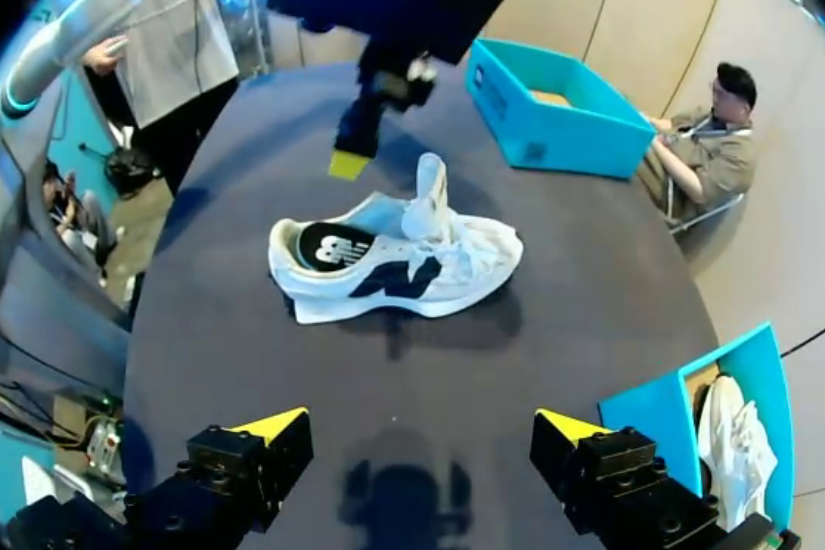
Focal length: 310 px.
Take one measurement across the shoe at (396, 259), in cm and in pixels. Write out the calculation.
True span ≈ 14.2 cm
Opposite edges: (368, 198), (422, 314)
Apparent span = √((422 − 368)² + (314 − 198)²) = 128 px
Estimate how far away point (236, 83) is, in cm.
75.1
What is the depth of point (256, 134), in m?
0.524
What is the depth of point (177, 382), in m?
0.300
